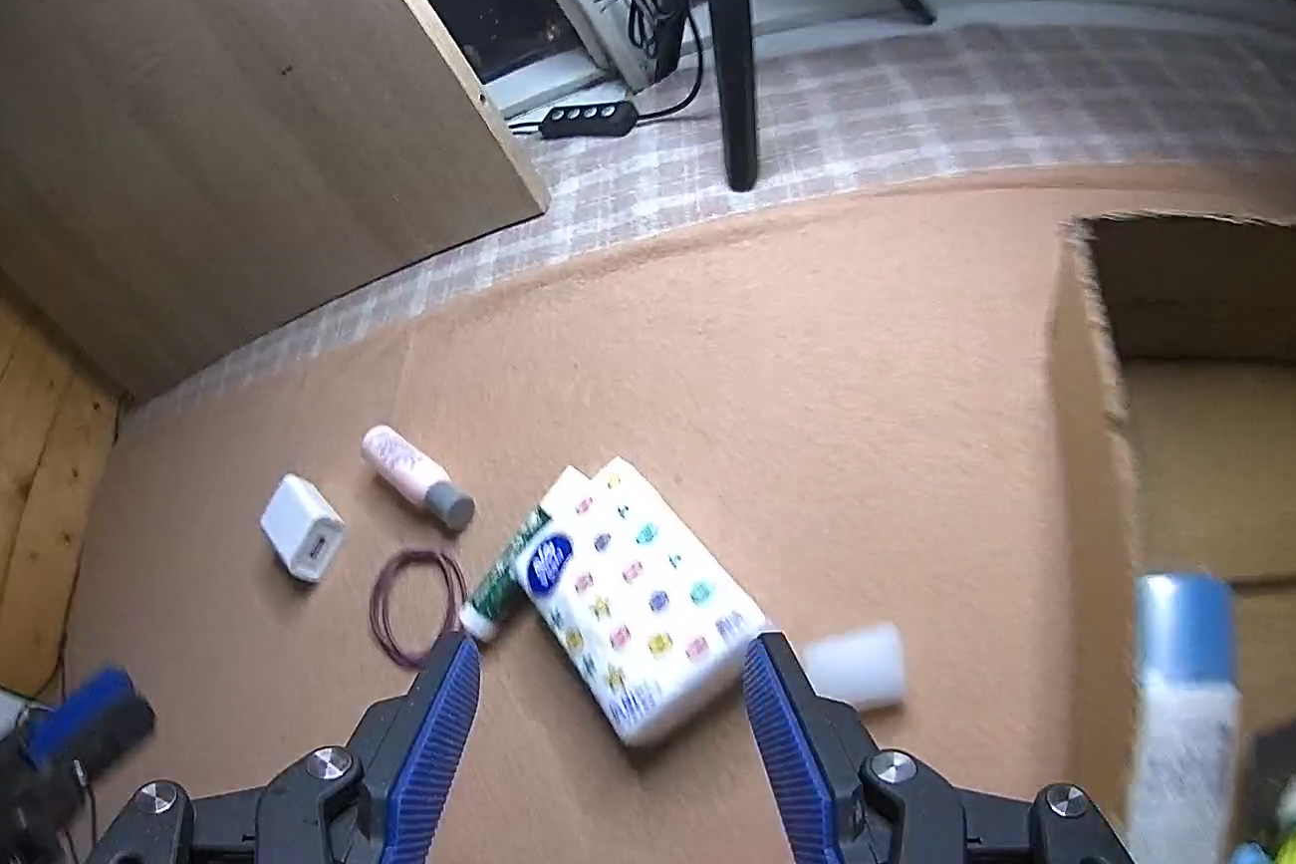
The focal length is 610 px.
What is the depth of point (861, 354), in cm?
20.2
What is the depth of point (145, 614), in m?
0.38
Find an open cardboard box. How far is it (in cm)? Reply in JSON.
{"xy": [1095, 415], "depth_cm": 11.1}
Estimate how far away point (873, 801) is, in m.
0.07
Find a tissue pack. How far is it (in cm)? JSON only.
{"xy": [642, 603], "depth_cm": 17.5}
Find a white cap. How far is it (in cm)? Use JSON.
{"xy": [857, 662], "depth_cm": 15.6}
